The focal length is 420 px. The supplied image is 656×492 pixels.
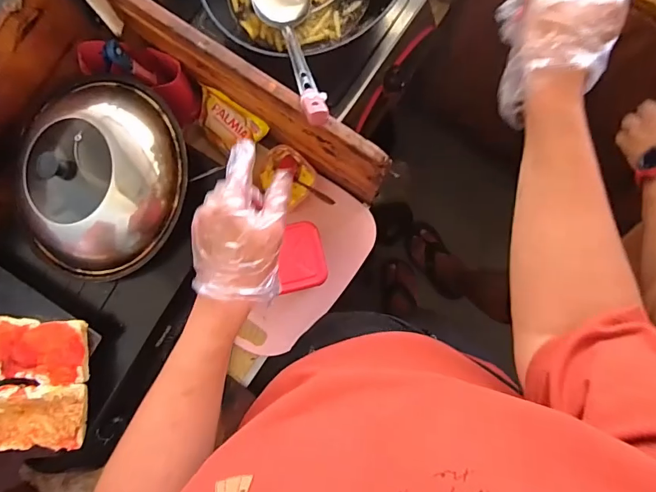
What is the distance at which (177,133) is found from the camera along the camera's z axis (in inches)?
23.98

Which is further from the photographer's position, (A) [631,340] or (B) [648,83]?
(B) [648,83]

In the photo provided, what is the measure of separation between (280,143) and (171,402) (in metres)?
0.48

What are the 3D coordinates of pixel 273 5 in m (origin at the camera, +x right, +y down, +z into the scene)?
(-0.088, -0.376, 0.657)

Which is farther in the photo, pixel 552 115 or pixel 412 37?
pixel 412 37

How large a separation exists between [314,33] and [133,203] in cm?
40.1

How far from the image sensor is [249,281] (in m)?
0.40

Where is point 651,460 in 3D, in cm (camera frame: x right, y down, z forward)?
(15.5, 10.4, 22.0)

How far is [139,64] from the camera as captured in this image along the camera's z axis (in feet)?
2.17

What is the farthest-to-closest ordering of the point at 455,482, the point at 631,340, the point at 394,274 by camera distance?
the point at 394,274, the point at 631,340, the point at 455,482

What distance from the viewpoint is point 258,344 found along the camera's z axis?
761 mm

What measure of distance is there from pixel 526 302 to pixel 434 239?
1.08 m

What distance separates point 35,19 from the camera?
22.90 inches

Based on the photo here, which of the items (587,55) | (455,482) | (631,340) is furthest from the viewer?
(587,55)

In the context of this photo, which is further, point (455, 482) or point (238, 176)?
point (238, 176)

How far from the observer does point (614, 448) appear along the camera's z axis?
234mm

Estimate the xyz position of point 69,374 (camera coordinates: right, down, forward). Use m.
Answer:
(-0.385, 0.192, 0.596)

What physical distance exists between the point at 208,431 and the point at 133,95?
1.676ft

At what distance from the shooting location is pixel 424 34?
785 mm

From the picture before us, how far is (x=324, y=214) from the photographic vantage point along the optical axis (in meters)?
0.77

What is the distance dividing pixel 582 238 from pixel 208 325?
34.5 centimetres

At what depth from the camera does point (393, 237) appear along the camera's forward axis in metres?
1.14

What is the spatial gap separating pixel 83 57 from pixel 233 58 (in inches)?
13.00
